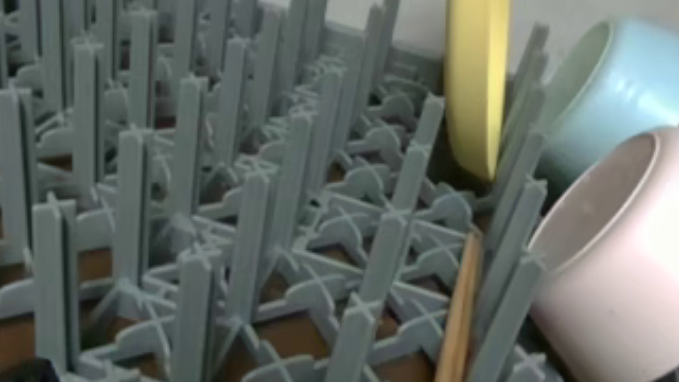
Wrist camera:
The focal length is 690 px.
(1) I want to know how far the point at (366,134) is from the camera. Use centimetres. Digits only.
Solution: 46.4
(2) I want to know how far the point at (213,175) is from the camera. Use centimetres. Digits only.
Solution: 38.9
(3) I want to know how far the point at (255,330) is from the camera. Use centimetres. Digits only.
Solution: 31.4
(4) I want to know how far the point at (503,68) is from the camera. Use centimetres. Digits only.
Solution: 47.6
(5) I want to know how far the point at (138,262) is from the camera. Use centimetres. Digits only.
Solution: 30.7
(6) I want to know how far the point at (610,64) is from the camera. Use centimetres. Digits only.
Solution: 36.1
